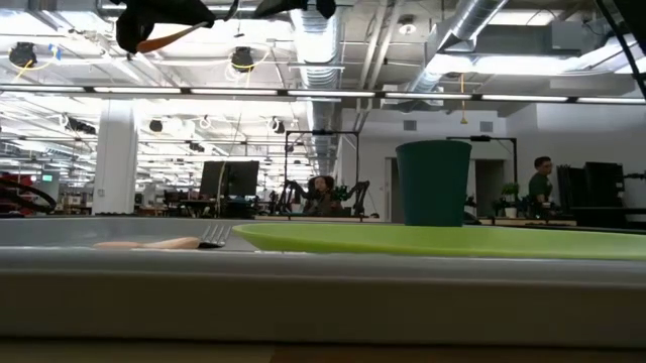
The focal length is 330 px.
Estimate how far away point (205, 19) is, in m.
0.390
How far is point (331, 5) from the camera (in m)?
0.438
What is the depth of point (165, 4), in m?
0.364
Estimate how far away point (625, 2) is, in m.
0.379
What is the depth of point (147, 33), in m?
0.444
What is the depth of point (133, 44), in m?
0.414
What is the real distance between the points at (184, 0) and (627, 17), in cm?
51.2
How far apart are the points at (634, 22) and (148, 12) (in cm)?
55.7
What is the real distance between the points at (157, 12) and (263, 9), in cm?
13.7
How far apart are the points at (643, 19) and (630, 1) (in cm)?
2.5
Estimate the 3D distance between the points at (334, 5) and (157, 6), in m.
0.217
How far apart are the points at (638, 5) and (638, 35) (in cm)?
3.4
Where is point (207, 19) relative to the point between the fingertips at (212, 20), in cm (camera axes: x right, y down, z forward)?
-0.3, 0.3, -0.8
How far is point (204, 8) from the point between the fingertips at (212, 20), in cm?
1.5
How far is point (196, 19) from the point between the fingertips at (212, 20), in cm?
1.9
